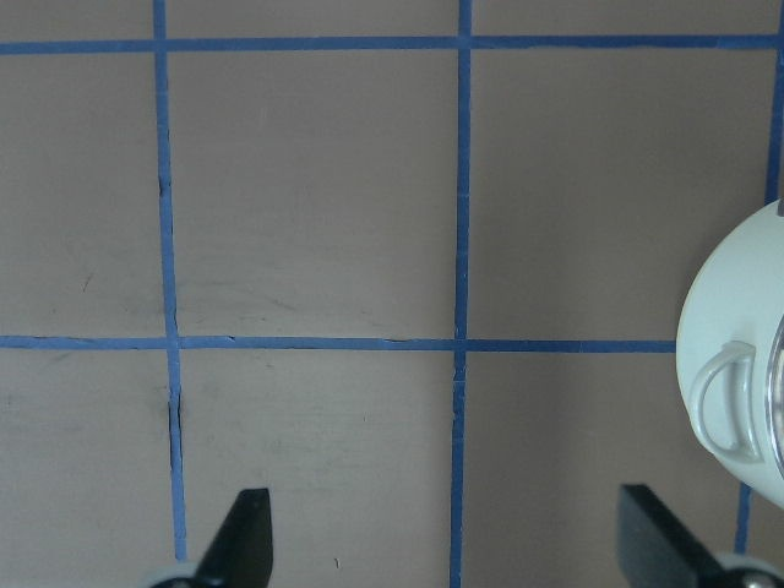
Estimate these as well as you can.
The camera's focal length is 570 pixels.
- how far forward must the claw go to be level with the loop handle at (723, 397)
- about 0.190 m
- What lateral offset do the fingertips have to make up to be aligned with the loop handle at (723, 397)?
- 0.192 m to the right
